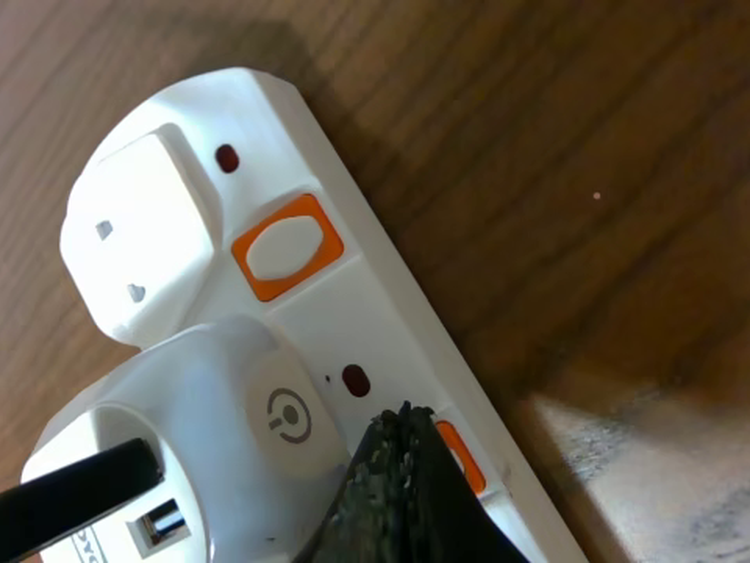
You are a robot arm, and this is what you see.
| the orange rocker switch at (x=288, y=247) breadth (centimetres) | 2.1 |
